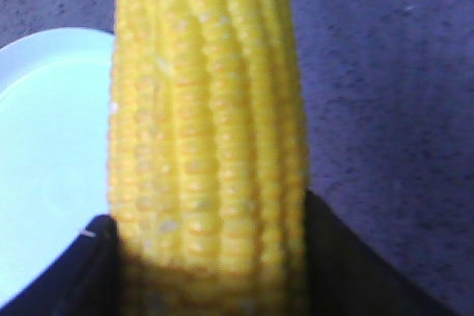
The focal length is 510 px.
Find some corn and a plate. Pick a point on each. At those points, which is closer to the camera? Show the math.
Corn: at (208, 163), depth ≈ 9.8 cm
Plate: at (9, 181), depth ≈ 30.8 cm
Depths: 9.8 < 30.8
Closer: corn
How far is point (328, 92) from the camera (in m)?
0.255
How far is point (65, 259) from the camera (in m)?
0.093
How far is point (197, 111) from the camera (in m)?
0.100
